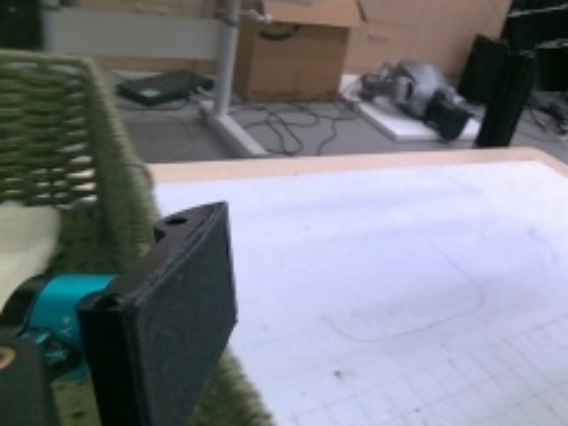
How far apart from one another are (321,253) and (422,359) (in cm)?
12.7

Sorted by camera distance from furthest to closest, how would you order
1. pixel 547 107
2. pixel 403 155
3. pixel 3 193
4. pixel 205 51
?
1. pixel 547 107
2. pixel 205 51
3. pixel 403 155
4. pixel 3 193

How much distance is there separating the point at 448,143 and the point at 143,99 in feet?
4.58

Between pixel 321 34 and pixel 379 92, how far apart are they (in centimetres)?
45.6

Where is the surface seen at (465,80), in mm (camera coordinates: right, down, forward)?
(1116, -818, 3077)

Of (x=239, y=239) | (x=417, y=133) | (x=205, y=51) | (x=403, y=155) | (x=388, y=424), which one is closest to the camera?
(x=388, y=424)

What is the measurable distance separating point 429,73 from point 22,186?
2.57 meters

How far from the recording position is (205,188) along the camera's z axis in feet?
1.62

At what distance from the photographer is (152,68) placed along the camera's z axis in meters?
2.55

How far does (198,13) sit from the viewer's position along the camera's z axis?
2.18 meters

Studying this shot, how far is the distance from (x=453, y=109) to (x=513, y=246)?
82.60 inches

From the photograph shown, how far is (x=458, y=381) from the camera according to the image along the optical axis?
0.33m

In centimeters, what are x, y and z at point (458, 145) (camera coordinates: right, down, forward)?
(84.5, -32.8, 243.6)

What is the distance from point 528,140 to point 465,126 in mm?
669

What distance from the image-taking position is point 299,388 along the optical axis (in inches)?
12.23

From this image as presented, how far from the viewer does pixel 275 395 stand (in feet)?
1.00

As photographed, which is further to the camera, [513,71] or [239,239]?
[513,71]

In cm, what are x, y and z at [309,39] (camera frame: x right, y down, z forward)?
(12.7, -83.1, 251.1)

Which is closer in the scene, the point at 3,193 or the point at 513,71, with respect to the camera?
the point at 3,193

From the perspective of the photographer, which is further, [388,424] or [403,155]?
[403,155]

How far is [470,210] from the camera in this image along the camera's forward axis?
1.774ft

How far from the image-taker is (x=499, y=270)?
448 mm

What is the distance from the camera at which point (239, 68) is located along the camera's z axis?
100.07 inches
